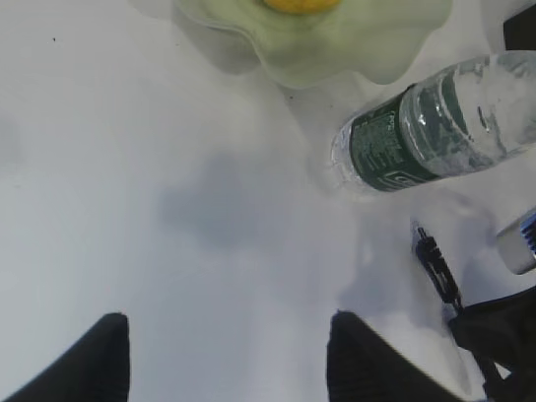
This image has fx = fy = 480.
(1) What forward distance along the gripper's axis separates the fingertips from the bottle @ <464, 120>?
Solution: Estimated 0.15 metres.
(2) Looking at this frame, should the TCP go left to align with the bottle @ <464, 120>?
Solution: no
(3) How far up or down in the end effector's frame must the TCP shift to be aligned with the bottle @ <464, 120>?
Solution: It's 0.03 metres up.
